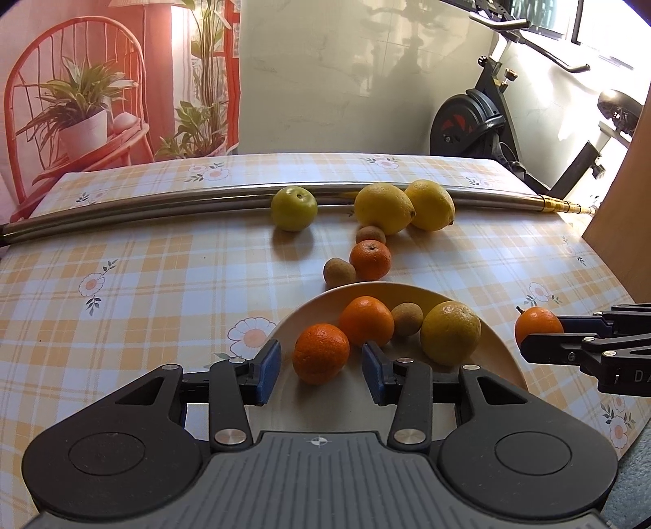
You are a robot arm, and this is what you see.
At which pixel can you see the beige plate, and how far away, in meters? -> (406, 289), 0.238 m
how far the spot at (134, 90) from the spot at (169, 61) -> 0.152 m.
How far off is the green apple at pixel (294, 208) from whoever took this picture? -> 0.291 m.
Find a long metal pole. Give the pixel, then the depth in meters. -> (163, 207), 0.304 m
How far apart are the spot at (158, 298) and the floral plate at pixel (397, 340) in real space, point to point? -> I can't answer that: there isn't a floral plate in the photo.
In this picture, how far from the camera is the small brown fruit at pixel (407, 320)? -> 0.219 m.
